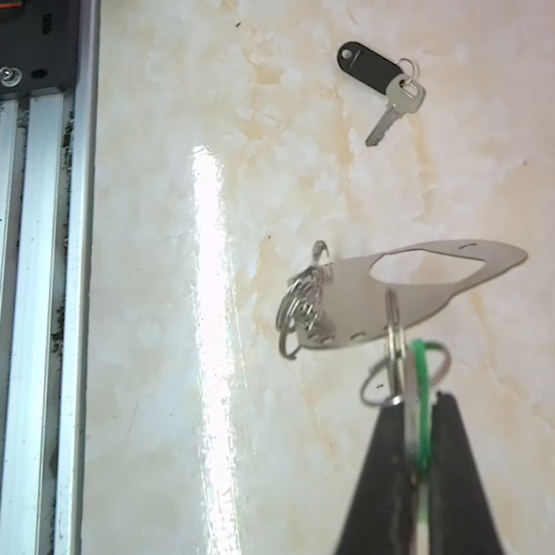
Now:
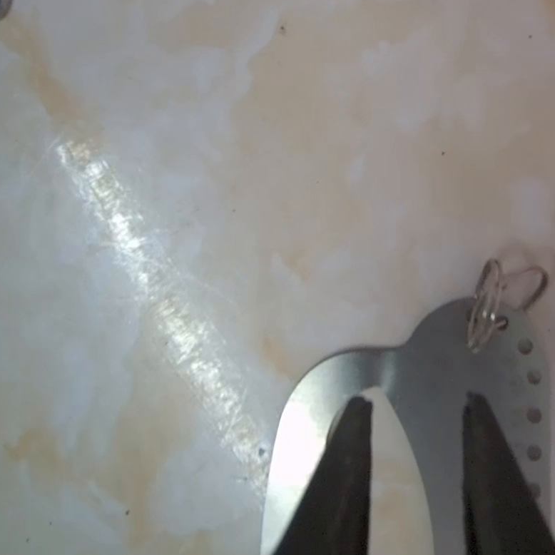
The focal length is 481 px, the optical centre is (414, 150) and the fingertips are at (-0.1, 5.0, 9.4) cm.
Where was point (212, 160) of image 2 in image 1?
[477, 204]
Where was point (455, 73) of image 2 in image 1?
out of view
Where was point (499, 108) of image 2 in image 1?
out of view
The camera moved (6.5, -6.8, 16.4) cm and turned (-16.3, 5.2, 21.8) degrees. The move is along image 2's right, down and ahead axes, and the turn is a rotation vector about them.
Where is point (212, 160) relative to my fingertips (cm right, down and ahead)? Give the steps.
Same point in image 1: (477, 204)
Lens distortion: small
Without the rotation = (477, 204) rotated by (16.3, -5.2, -21.8) degrees = (424, 50)
Disparity in x = 424 − 212 = 212 px
Pixels from centre = 424 − 414 = 10 px
Depth = (focal length × move right − pixels from centre × move ahead) ÷ disparity = (481 × 6.5 − 10 × 16.4) ÷ 212 = (3126.5 − 164) ÷ 212 = 2962.5 ÷ 212 = 14.0 cm
Right of the camera = (x − centre x) × depth ÷ focal length = (212 − 414) × 14.0 ÷ 481 = -5.9 cm
Down from the camera = (y − centre y) × depth ÷ focal length = (160 − 150) × 14.0 ÷ 481 = 0.3 cm
From the fingertips = (right, down, depth) − fingertips = (-5.9, 0.3, 14.0) − (-0.1, 5.0, 9.4) = (-5.8, -4.7, 4.6) cm
If I closed now, would that point be between the fingertips? no
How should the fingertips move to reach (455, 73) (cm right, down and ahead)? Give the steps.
Same point in image 1: out of view, so can't triangulate
Depth ≈ 14.4 cm
Right of the camera = (x − centre x) × depth ÷ focal length = (455 − 414) × 14.4 ÷ 481 = 1.2 cm
Down from the camera = (y − centre y) × depth ÷ focal length = (73 − 150) × 14.4 ÷ 481 = -2.3 cm
From the fingertips = (right, down, depth) − fingertips = (1.2, -2.3, 14.4) − (-0.1, 5.0, 9.4) = (1.3, -7.3, 5.0) cm
If I closed now, would that point be between the fingertips? no
